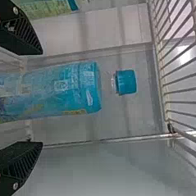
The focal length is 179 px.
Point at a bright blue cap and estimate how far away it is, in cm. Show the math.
Position in the image: (126, 82)
Edge pixels: (125, 70), (125, 93)
Apparent size = 93 − 70 = 23 px
Physical size ≈ 2.8 cm
Depth = focal length × physical size / apparent size = 179 × 2.8 / 23 = 21.8 cm
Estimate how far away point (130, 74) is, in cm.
20.4
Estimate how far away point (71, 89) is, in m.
0.19
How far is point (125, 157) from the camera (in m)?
0.24
